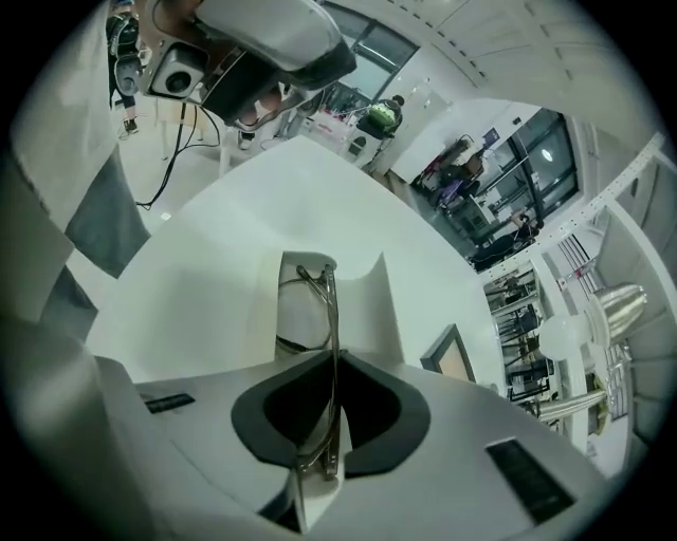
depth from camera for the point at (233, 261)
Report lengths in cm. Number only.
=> 11.0
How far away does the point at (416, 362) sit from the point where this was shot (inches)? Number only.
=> 6.0
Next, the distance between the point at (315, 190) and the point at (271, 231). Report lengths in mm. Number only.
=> 109
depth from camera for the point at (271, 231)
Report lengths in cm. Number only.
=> 14.2
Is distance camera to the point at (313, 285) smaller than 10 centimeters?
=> Nope.
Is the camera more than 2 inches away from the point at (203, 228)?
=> Yep.
